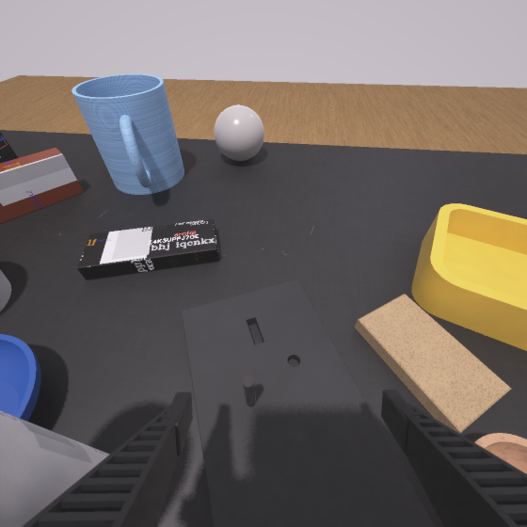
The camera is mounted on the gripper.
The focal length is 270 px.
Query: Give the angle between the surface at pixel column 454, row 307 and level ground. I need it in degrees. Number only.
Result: 90
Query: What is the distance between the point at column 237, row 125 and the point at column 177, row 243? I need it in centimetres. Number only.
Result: 17.1
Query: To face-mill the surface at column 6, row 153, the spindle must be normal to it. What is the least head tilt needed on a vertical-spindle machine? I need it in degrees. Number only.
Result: 90
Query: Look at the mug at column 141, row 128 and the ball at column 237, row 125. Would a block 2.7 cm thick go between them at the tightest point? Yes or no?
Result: Yes
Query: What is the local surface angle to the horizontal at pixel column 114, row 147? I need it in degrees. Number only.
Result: 90
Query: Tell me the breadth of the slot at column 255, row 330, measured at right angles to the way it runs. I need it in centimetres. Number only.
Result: 0.7
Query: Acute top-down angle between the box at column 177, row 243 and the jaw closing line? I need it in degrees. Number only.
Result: 10
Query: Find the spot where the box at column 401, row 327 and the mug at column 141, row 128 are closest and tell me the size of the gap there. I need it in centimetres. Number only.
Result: 22.6
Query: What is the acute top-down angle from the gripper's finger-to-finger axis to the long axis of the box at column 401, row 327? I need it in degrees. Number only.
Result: 62
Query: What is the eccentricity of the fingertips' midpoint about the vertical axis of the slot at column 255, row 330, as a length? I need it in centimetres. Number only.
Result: 6.2
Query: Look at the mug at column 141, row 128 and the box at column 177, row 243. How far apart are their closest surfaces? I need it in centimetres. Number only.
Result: 5.0
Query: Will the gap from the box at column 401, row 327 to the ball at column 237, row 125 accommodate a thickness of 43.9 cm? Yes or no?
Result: No
